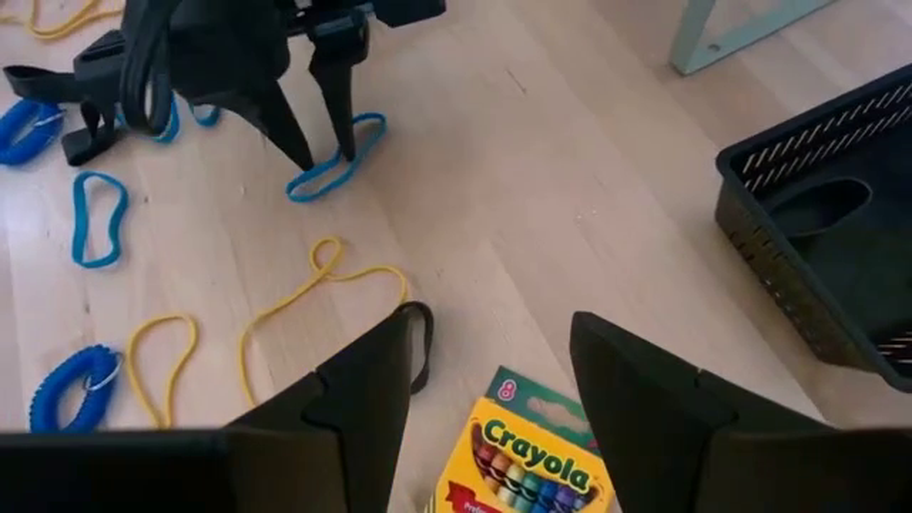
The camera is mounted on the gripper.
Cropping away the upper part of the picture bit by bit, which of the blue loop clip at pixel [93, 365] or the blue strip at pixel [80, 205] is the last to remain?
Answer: the blue loop clip
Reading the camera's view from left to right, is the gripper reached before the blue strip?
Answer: no
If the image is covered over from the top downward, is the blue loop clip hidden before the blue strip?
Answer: no
